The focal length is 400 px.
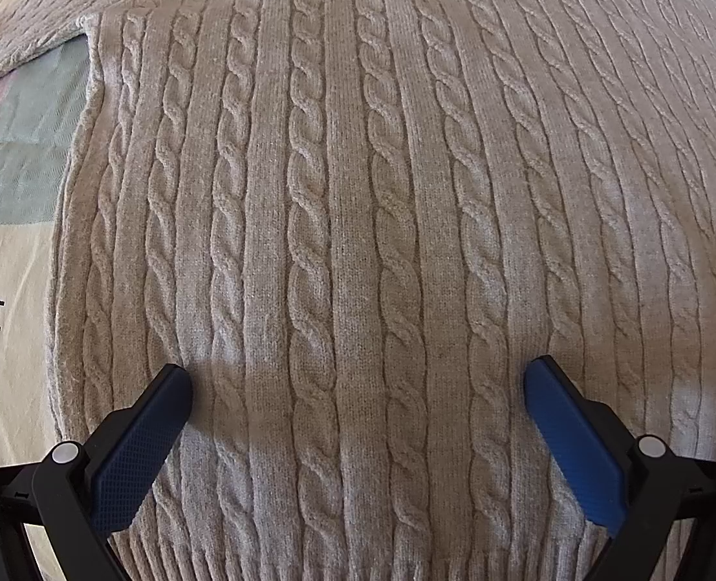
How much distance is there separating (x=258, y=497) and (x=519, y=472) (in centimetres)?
7.7

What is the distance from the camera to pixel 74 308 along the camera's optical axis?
0.11m

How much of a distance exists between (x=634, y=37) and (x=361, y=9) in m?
0.13

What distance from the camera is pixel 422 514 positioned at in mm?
102

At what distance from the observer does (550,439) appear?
0.09 metres

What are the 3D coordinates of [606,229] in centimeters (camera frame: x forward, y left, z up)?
(11.3, -8.3, 1.9)

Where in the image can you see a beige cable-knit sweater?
(359,154)

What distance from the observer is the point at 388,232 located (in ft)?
0.38

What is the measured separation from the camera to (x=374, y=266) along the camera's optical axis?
11.5 cm

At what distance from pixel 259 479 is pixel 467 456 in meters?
0.06

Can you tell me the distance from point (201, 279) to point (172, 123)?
0.06 metres

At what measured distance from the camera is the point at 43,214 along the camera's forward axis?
0.13m

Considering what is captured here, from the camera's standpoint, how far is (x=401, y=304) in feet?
0.37

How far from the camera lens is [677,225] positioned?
111 mm

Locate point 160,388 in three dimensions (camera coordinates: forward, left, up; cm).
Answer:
(9.5, 5.2, -2.7)
